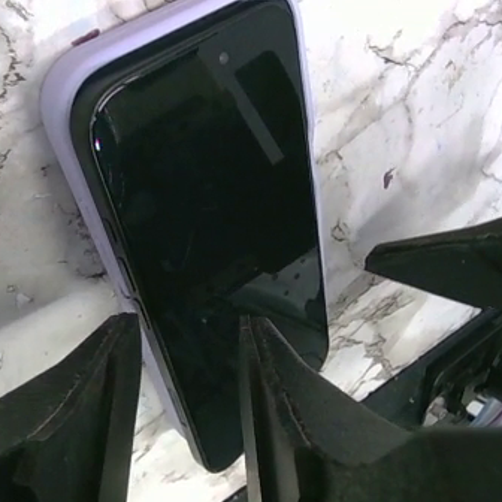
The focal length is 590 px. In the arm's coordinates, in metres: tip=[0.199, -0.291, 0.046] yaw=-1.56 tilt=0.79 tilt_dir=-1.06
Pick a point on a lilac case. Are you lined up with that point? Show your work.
Lilac case: pixel (82, 60)
Spot straight below the gripper: (157, 306)
Gap right in the image ≈ -0.010 m
Gap up in the image ≈ 0.065 m
Image right, in the arm's axes = (cos(yaw), sin(yaw)) = (cos(-1.56), sin(-1.56)) = (0.011, -1.000)
Image up, in the arm's axes = (-sin(yaw), cos(yaw)) = (1.000, 0.011)
Move = gap right * image right + gap up * image up = -0.010 * (0.011, -1.000) + 0.065 * (1.000, 0.011) = (0.065, 0.011) m
Goal = tip + move = (0.199, -0.291) + (0.065, 0.011) = (0.264, -0.280) m
Distance to move = sqrt(0.065^2 + 0.011^2) = 0.066 m
Lined up (within 0.02 m)? 0.066 >= 0.02, so no
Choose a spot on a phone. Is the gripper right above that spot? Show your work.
Phone: pixel (178, 117)
Spot straight below the gripper: (157, 306)
Gap right in the image ≈ 0.010 m
Gap up in the image ≈ 0.050 m
Image right, in the arm's axes = (cos(yaw), sin(yaw)) = (cos(-1.56), sin(-1.56)) = (0.011, -1.000)
Image up, in the arm's axes = (-sin(yaw), cos(yaw)) = (1.000, 0.011)
Move = gap right * image right + gap up * image up = 0.010 * (0.011, -1.000) + 0.050 * (1.000, 0.011) = (0.050, -0.009) m
Goal = tip + move = (0.199, -0.291) + (0.050, -0.009) = (0.249, -0.300) m
Distance to move = sqrt(0.050^2 + (-0.009)^2) = 0.051 m
Lined up (within 0.02 m)? 0.051 >= 0.02, so no
